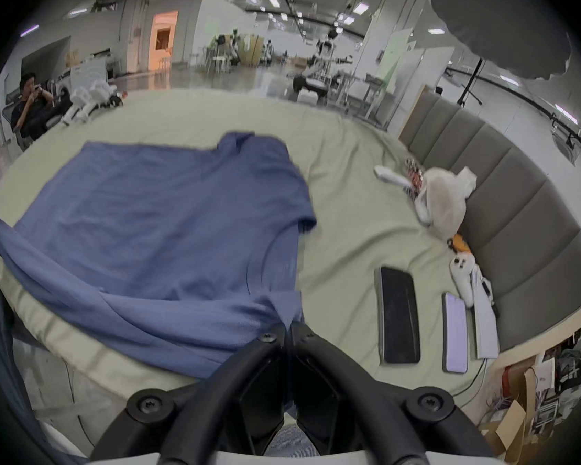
deeper of the spot at (262, 287) and the spot at (456, 320) = the spot at (456, 320)
the spot at (361, 88) vs the spot at (203, 161) depth delta = 321.6 cm
camera range gap the spot at (196, 106) over the spot at (237, 219) = 29.4 cm
the spot at (146, 169) camera depth = 31.4 cm
